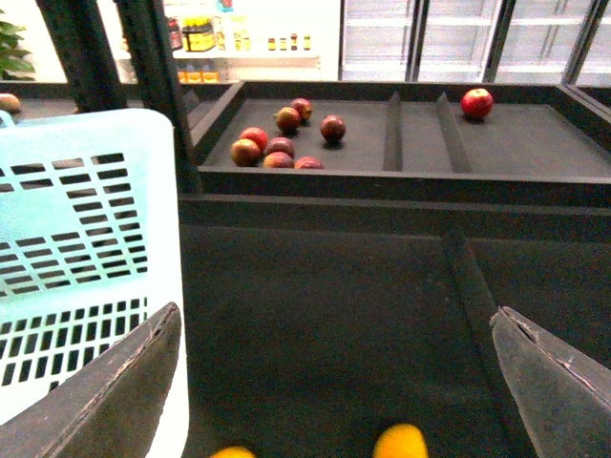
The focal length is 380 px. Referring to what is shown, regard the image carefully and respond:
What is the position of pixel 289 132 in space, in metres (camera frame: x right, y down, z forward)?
(-0.044, -0.280, 1.047)

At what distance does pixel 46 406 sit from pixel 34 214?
336 millimetres

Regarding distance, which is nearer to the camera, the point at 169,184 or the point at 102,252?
the point at 169,184

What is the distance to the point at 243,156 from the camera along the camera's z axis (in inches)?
36.23

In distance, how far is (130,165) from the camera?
32.6 centimetres

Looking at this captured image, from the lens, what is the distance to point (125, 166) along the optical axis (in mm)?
327

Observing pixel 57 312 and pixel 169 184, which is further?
pixel 57 312

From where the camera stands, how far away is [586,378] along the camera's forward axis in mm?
72

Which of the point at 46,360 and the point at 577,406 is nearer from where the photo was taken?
the point at 577,406

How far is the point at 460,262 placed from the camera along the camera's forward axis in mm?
688

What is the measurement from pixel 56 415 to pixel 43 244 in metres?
0.356

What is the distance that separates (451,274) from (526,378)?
65.8 cm

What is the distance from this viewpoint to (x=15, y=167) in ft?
1.620

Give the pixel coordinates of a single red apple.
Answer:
[476,101]

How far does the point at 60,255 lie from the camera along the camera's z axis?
36.4 cm

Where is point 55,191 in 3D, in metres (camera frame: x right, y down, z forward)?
(-0.216, -0.037, 0.326)

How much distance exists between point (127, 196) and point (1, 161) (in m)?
0.094

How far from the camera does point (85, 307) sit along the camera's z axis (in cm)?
39.4
